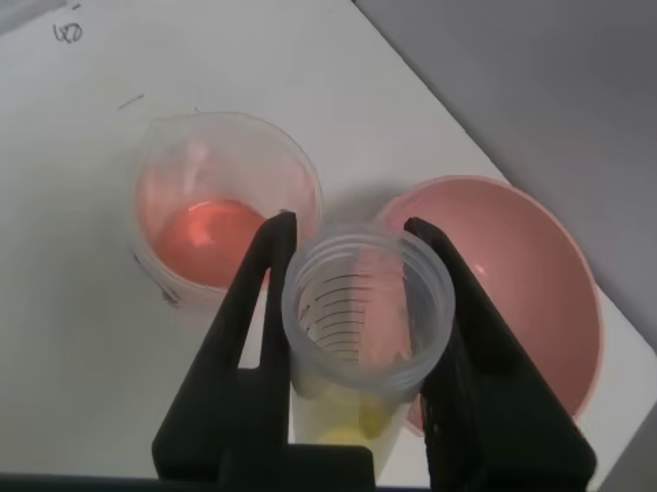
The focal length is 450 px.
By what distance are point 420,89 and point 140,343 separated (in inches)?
10.85

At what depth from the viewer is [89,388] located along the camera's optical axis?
0.241 metres

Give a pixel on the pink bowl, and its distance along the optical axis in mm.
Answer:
(522, 289), 289 mm

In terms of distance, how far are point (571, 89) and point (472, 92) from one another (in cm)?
7.1

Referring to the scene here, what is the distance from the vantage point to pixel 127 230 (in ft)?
0.881

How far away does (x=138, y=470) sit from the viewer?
238 millimetres

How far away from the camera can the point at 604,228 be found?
322 mm

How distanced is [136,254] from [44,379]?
84 mm

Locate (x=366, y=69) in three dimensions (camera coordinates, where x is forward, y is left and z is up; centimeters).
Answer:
(34.5, -2.9, 13.7)

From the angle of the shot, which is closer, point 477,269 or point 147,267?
point 147,267

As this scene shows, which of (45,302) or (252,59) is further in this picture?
(252,59)

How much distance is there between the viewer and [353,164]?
1.057 ft

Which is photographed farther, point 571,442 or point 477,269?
point 477,269

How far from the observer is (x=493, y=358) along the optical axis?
0.081 meters

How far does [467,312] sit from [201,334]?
0.207m

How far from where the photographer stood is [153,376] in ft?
0.826

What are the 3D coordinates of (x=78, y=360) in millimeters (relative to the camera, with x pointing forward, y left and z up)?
(243, 141, -64)

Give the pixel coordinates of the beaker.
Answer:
(226, 205)

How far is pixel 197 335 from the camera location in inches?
10.39
